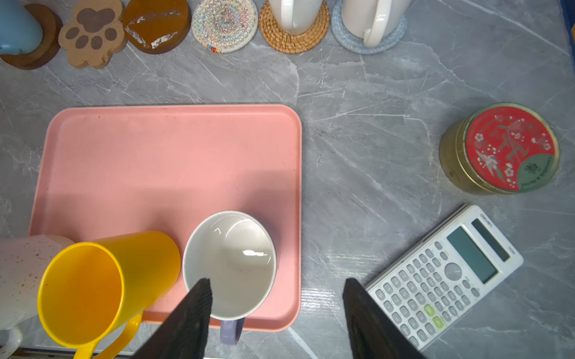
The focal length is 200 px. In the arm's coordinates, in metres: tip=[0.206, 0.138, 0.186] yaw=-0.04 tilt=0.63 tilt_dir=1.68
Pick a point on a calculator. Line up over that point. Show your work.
Calculator: pixel (444, 273)
Going straight down, the gripper lands at: (292, 237)
Error right in the image: about 0.175 m
Error up in the image: about -0.036 m
Image right, in the arm's axes = (cos(yaw), sin(yaw)) = (cos(-0.04), sin(-0.04)) = (0.999, -0.040)
Image up, in the arm's axes = (-sin(yaw), cos(yaw)) = (0.040, 0.999)
Move = error right * image right + error up * image up = 0.175 * (0.999, -0.040) + (-0.036) * (0.040, 0.999) = (0.173, -0.043) m
New position = tip + move = (0.206, 0.138) + (0.173, -0.043) = (0.379, 0.095) m
Length of the move = sqrt(0.173^2 + (-0.043)^2) = 0.178 m
Lined up already (within 0.02 m)? 0.178 >= 0.02, so no
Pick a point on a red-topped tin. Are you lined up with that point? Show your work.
Red-topped tin: pixel (503, 149)
Going straight down, the gripper lands at: (292, 237)
Error right in the image: about 0.237 m
Error up in the image: about 0.094 m
Image right, in the arm's axes = (cos(yaw), sin(yaw)) = (cos(-0.04), sin(-0.04)) = (0.999, -0.040)
Image up, in the arm's axes = (-sin(yaw), cos(yaw)) = (0.040, 0.999)
Move = error right * image right + error up * image up = 0.237 * (0.999, -0.040) + 0.094 * (0.040, 0.999) = (0.241, 0.084) m
New position = tip + move = (0.206, 0.138) + (0.241, 0.084) = (0.447, 0.222) m
Length of the move = sqrt(0.241^2 + 0.084^2) = 0.255 m
Lined up (within 0.02 m)? 0.255 >= 0.02, so no
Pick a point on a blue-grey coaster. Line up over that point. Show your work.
Blue-grey coaster: pixel (351, 40)
Going straight down, the gripper lands at: (292, 237)
Error right in the image: about 0.090 m
Error up in the image: about 0.259 m
Image right, in the arm's axes = (cos(yaw), sin(yaw)) = (cos(-0.04), sin(-0.04)) = (0.999, -0.040)
Image up, in the arm's axes = (-sin(yaw), cos(yaw)) = (0.040, 0.999)
Move = error right * image right + error up * image up = 0.090 * (0.999, -0.040) + 0.259 * (0.040, 0.999) = (0.100, 0.255) m
New position = tip + move = (0.206, 0.138) + (0.100, 0.255) = (0.306, 0.393) m
Length of the move = sqrt(0.100^2 + 0.255^2) = 0.274 m
Lined up already (within 0.02 m)? 0.274 >= 0.02, so no
